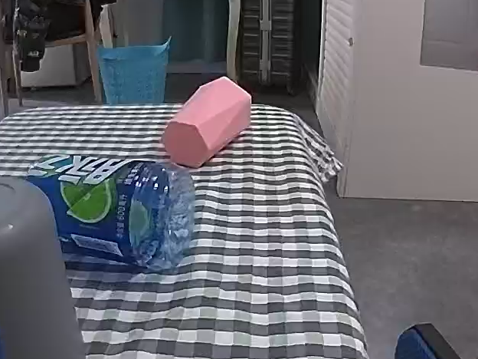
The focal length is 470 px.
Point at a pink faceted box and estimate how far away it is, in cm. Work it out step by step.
Pixel: (216, 112)
Edge pixels: (186, 103), (227, 144)
Apparent size = sqrt((227 - 186)**2 + (144 - 103)**2) = 58 px
Physical size ~ 5.6 cm
Depth = focal length * physical size / apparent size = 470 * 5.6 / 58 = 45.4 cm
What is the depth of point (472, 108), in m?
1.245
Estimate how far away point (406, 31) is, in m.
1.176
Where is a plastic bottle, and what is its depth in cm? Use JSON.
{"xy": [114, 209], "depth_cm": 27.9}
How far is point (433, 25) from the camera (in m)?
1.181
